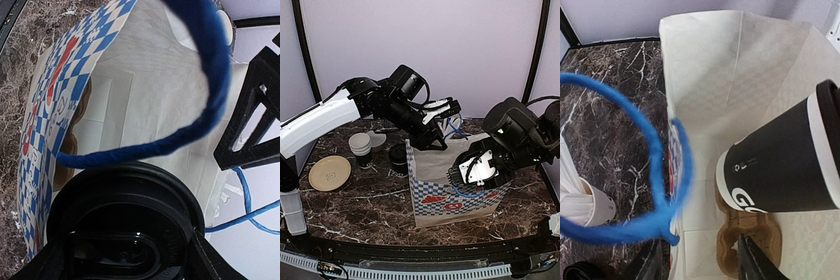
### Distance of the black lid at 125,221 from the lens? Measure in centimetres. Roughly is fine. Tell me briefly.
I'd say 8 cm.

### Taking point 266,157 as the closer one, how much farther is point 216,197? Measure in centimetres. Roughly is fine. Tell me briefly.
Point 216,197 sits 10 cm further back.

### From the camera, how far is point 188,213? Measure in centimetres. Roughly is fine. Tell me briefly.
9 cm or so.

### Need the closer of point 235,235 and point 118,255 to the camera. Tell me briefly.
I'd say point 118,255.

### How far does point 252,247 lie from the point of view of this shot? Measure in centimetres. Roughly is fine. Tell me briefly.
I'd estimate 54 cm.

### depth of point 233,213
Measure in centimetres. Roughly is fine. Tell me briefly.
Somewhere near 62 cm.

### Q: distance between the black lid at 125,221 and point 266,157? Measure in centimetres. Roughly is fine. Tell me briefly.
10 cm

